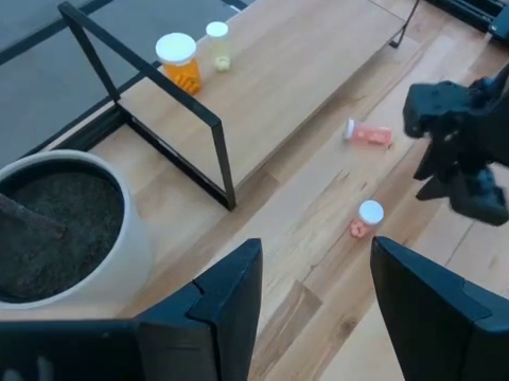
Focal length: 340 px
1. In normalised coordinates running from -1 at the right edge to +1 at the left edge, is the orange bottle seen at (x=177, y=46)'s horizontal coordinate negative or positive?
positive
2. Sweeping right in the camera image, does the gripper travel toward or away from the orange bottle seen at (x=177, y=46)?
away from
